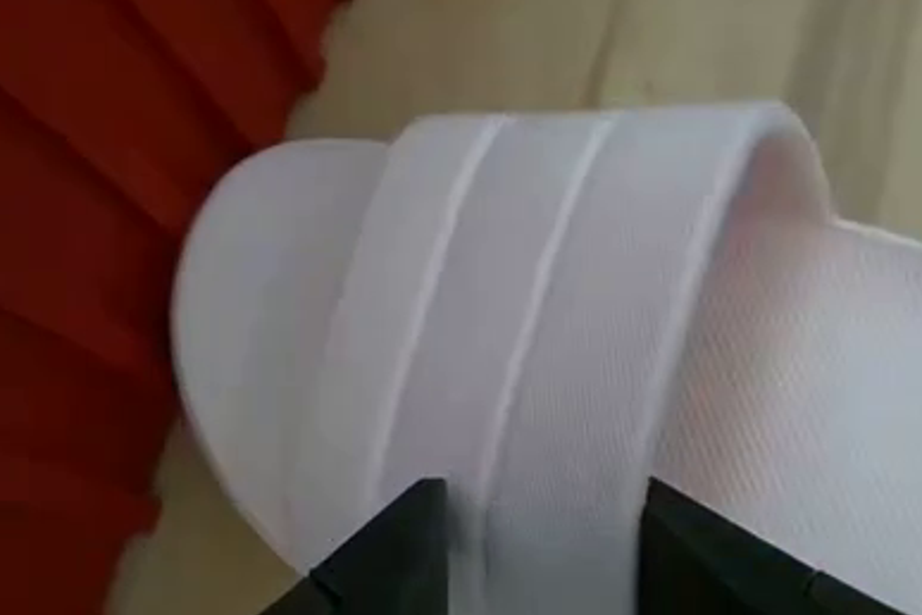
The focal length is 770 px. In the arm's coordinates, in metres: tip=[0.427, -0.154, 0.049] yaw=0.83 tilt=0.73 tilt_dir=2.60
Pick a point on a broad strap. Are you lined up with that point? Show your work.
Broad strap: pixel (496, 287)
Spot straight below the gripper: (524, 499)
Gap right in the picture ≈ -0.002 m
Gap up in the picture ≈ 0.028 m
Picture right, in the arm's axes = (cos(yaw), sin(yaw)) = (cos(0.83), sin(0.83)) = (0.675, 0.738)
Picture up, in the arm's axes = (-sin(yaw), cos(yaw)) = (-0.738, 0.675)
Move = gap right × picture right + gap up × picture up = -0.002 × (0.675, 0.738) + 0.028 × (-0.738, 0.675) = (-0.022, 0.017) m
New position = tip + move = (0.427, -0.154) + (-0.022, 0.017) = (0.405, -0.137) m
Distance to move = √((-0.022)² + 0.017²) = 0.028 m
Lined up (within 0.02 m)? 0.028 ≥ 0.02, so no
